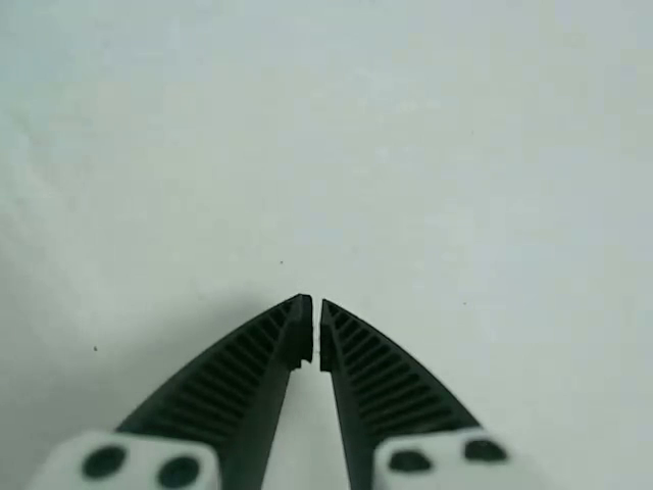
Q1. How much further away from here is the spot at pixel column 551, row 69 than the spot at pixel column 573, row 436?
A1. approximately 2.3 cm

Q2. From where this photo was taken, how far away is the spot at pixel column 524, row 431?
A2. approximately 14.6 cm

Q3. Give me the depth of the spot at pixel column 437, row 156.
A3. approximately 15.8 cm

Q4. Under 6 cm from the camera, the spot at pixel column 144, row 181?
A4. no

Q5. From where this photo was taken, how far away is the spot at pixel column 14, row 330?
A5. approximately 13.0 cm

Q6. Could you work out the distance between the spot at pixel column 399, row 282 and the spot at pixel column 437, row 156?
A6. approximately 4.6 cm

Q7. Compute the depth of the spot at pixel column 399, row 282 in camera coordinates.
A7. approximately 14.9 cm

